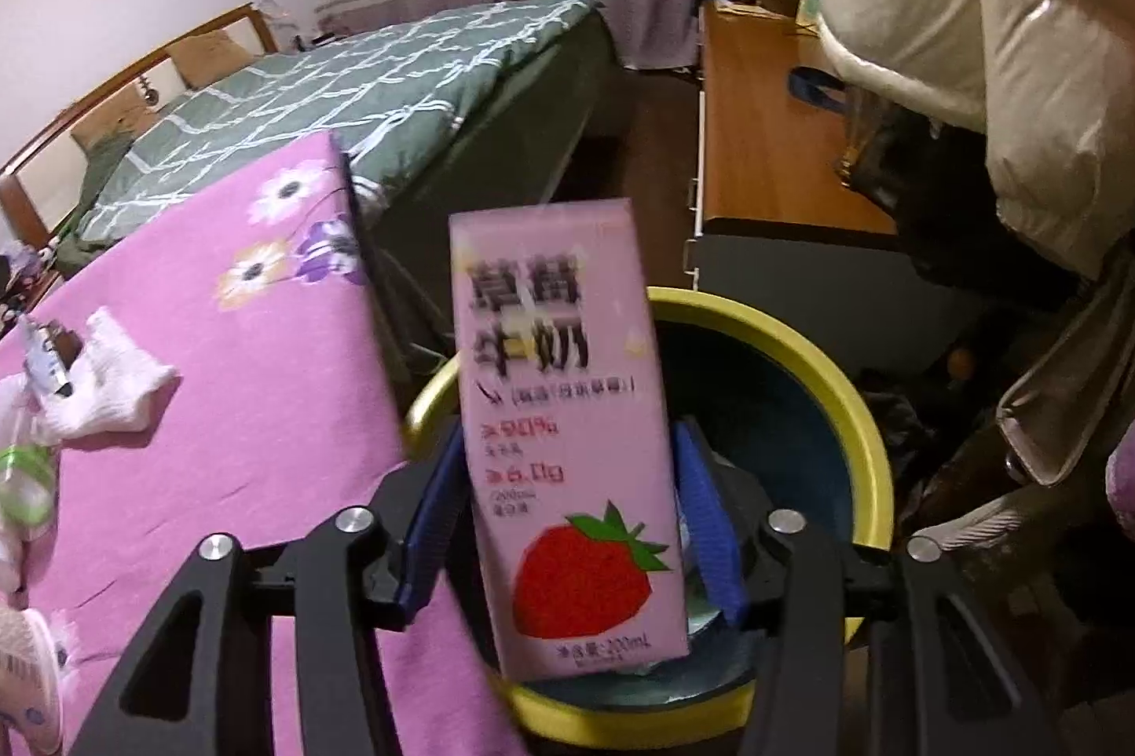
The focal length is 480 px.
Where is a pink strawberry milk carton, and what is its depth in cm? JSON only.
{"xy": [566, 424], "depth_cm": 10.9}
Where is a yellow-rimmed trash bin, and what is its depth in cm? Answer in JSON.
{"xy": [873, 447], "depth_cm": 18.9}
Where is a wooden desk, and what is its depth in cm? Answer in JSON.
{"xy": [770, 141], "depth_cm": 66.7}
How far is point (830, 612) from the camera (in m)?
0.05
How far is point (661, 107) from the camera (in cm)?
230.1
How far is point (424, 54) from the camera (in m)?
1.36
